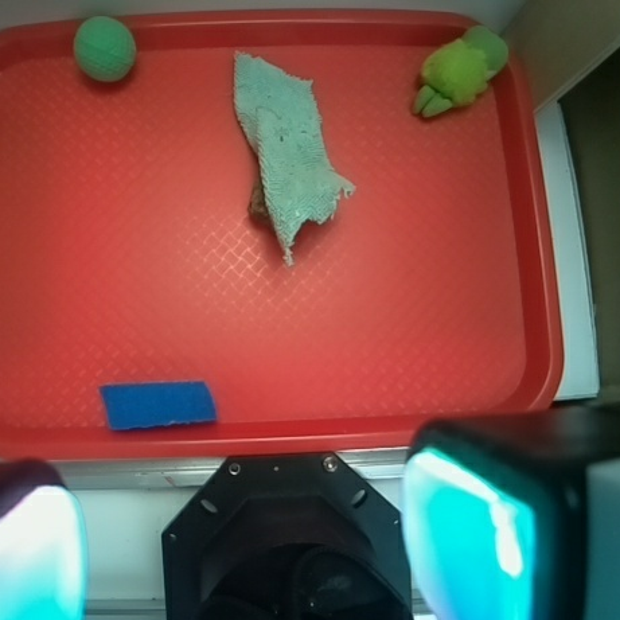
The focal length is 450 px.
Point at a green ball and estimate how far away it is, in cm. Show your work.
Position in the image: (105, 50)
Endpoints: (74, 49), (136, 49)
Size in pixels = 136 − 74 = 62 px
Real size ≈ 4.1 cm
Distance from the camera = focal length × real size / size in pixels = 450 × 4.1 / 62 = 29.8 cm
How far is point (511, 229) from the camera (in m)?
0.299
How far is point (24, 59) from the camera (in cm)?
30.3
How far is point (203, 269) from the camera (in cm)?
29.3
